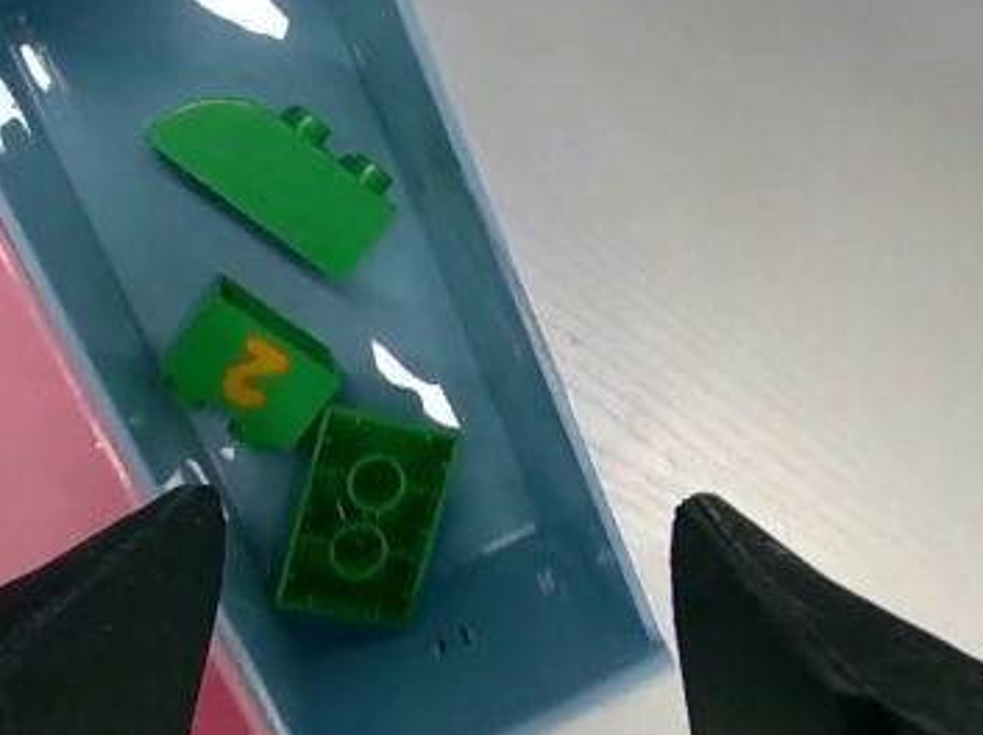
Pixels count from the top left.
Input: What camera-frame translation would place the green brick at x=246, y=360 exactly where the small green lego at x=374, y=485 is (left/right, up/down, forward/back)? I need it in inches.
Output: 0.9 inches to the right, 1.1 inches down, 0.8 inches forward
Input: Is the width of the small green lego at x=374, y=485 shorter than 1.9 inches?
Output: yep
